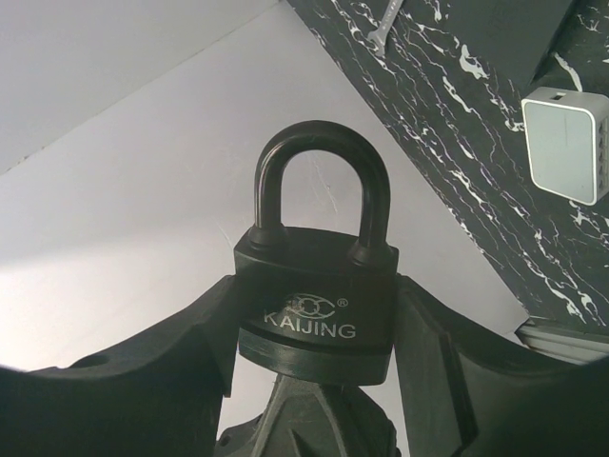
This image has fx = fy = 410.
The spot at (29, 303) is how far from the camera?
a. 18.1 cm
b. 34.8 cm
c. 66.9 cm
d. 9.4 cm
c
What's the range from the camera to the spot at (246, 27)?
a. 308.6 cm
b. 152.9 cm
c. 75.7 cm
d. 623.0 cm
c
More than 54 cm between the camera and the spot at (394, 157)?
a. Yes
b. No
a
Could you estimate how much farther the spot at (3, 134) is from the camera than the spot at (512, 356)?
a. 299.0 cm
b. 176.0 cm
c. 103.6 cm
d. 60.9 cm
d
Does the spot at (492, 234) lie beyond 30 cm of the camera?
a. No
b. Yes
b
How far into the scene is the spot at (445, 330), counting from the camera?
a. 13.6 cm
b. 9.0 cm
b
